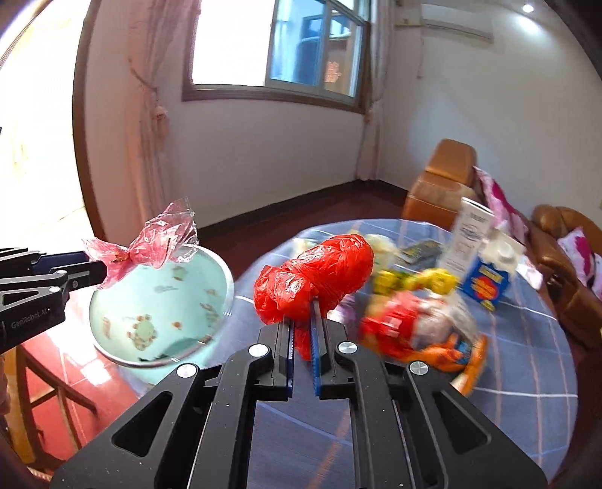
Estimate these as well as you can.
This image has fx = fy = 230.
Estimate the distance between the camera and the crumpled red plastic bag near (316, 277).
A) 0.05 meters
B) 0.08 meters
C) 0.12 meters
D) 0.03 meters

C

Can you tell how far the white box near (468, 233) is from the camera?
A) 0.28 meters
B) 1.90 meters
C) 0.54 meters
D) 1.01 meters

A

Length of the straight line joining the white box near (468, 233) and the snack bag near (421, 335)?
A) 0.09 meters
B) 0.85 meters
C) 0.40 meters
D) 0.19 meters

D

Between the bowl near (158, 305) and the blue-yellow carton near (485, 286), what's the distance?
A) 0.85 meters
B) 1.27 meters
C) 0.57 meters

C

